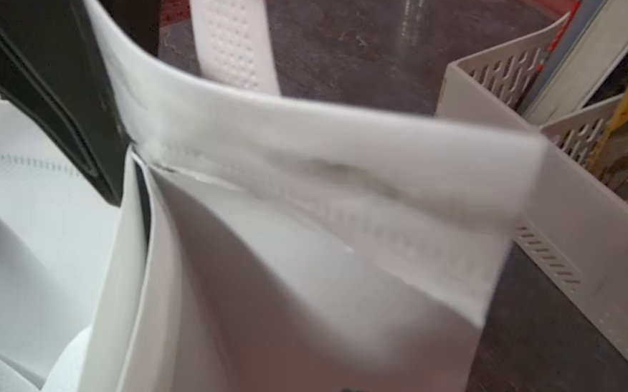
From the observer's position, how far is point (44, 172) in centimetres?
14.0

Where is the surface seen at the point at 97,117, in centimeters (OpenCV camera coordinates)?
(-5.3, -1.8, 11.0)

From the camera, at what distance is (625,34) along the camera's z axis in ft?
1.198

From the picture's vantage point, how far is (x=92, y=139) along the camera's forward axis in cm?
11.1

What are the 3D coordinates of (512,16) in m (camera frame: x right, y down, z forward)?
(0.220, -0.196, 0.601)

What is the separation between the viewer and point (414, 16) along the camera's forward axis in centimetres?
60.6

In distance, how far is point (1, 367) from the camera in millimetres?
169

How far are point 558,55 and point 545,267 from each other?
5.95 inches

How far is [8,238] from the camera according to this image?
0.504ft

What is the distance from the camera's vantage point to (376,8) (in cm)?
61.7

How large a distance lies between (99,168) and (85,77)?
0.025 metres

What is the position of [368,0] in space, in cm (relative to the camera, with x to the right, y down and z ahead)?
(6.7, -23.6, 63.0)

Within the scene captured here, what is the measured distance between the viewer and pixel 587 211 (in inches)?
13.37

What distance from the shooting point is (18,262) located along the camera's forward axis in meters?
0.157

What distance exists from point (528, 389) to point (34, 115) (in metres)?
0.328

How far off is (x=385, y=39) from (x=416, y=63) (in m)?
0.053
